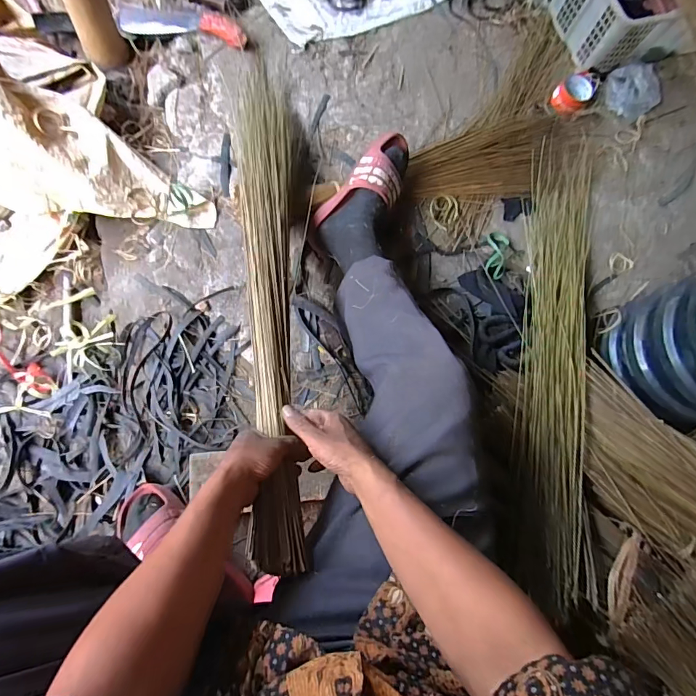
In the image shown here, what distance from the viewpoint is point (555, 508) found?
626mm

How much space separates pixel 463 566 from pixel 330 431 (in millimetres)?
208

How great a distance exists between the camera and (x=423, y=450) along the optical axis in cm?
50.2

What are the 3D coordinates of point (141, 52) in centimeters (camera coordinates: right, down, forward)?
(-44.9, -64.2, 89.1)

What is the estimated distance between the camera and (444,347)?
0.569m

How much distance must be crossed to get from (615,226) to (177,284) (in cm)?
95.4

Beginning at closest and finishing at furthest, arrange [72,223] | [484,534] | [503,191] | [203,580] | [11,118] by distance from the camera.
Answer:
[203,580], [484,534], [11,118], [72,223], [503,191]

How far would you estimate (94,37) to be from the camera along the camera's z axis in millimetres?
804

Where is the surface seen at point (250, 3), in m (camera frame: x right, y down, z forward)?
(-0.214, -0.756, 0.899)

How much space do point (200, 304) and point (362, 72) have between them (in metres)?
0.650

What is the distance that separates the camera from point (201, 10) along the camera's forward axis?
89.3 cm

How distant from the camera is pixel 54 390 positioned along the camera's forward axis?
80.2cm

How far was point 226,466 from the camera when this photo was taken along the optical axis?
1.553ft

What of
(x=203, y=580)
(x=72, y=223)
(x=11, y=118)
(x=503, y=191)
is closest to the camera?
(x=203, y=580)

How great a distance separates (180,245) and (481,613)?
76.5 centimetres

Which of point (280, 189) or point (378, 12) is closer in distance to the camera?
point (280, 189)

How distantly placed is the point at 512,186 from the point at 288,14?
630mm

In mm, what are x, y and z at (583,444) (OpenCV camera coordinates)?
(398, 163, 692)

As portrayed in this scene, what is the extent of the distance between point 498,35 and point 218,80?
683 mm

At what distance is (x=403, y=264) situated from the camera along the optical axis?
2.811ft

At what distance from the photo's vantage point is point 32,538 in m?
0.753

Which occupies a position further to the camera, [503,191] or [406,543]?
[503,191]

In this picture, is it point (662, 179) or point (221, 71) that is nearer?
point (221, 71)
